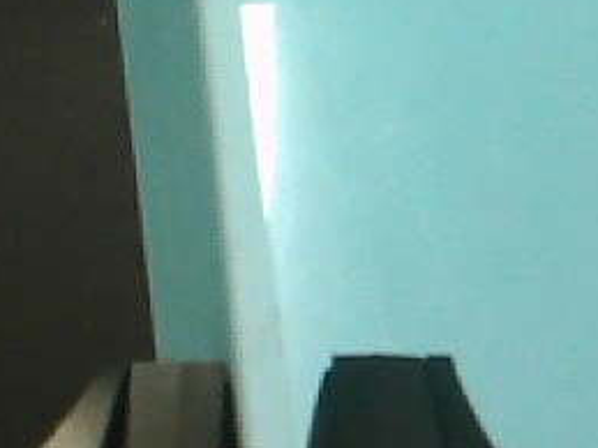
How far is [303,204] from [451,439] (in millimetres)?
119

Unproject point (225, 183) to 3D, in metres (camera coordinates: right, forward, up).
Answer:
(-0.008, 0.123, 0.004)

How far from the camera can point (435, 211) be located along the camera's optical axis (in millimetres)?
220

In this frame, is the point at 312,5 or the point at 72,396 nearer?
the point at 312,5

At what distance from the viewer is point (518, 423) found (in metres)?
0.215

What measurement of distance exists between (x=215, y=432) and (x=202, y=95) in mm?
42

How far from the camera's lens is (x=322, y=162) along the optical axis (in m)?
0.218

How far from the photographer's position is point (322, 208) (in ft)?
0.705

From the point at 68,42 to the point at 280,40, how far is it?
559 millimetres

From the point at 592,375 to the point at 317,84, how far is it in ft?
0.246

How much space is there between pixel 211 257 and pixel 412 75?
0.350 ft

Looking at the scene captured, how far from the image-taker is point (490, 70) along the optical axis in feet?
0.748

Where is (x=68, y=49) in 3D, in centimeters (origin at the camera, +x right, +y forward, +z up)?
(-15.4, 74.7, 11.5)

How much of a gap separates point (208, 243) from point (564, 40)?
127 millimetres

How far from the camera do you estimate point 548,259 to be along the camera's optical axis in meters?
0.223

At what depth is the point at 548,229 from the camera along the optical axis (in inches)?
8.82

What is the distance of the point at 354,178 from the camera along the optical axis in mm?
218

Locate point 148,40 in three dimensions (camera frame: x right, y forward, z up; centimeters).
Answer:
(-2.3, 17.1, 2.8)

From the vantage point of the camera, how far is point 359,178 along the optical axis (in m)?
0.219
